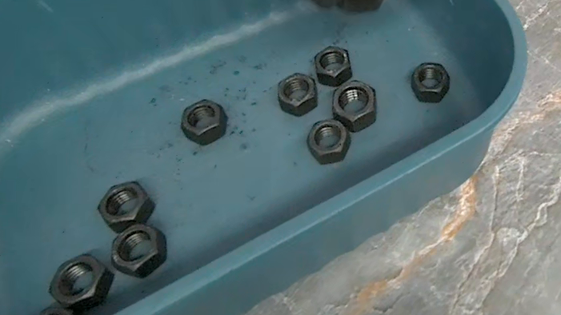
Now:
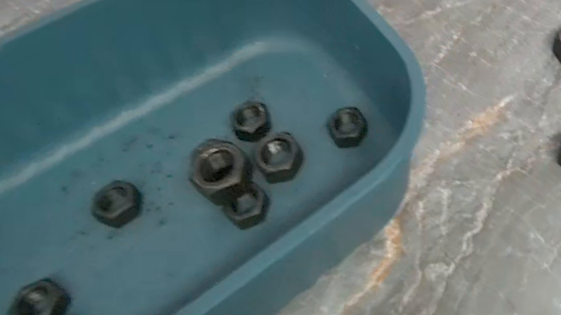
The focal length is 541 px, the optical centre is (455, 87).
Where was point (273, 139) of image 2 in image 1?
[351, 87]
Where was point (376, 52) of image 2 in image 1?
[474, 9]
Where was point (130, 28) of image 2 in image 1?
out of view
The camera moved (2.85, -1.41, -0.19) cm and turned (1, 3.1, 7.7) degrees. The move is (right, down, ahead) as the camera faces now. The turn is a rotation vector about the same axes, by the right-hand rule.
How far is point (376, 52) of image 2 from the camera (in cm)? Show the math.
Match in image 1: (474, 9)
Lens distortion: small
Corrected for the turn = (474, 9) rotated by (-1, -3.1, -7.7) degrees = (435, 19)
Shift in x = 435 - 376 = 59 px
Pixels from centre = 435 - 455 = -20 px
Depth = (focal length × move right - pixels from centre × move ahead) / shift = (541 × 2.85 - (-20) × (-0.19)) / 59 = (1541.85 - 3.8) / 59 = 1538.05 / 59 = 26.1 cm
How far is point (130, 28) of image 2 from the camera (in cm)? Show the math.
Match in image 1: out of view, so can't triangulate
Depth by eye ≈ 27.0 cm
